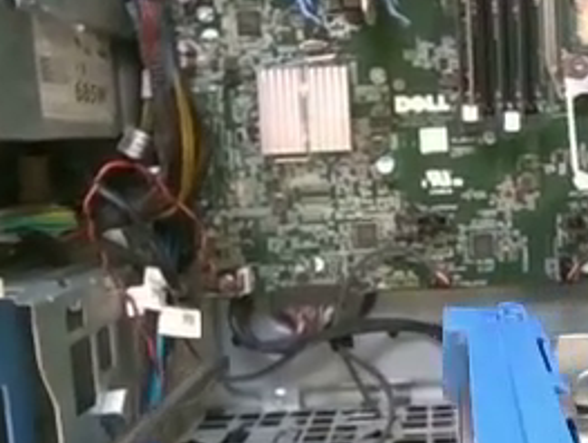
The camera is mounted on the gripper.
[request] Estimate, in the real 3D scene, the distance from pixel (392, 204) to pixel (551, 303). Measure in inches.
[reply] Around 4 in, point to point.
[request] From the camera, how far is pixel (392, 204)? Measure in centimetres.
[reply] I'd estimate 45 cm.
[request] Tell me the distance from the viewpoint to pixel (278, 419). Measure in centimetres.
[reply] Somewhere near 46 cm.
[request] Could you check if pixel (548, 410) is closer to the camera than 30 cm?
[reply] yes
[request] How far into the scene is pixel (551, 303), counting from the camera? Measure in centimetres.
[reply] Its depth is about 45 cm.
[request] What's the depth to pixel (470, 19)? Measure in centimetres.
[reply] 43 cm from the camera.
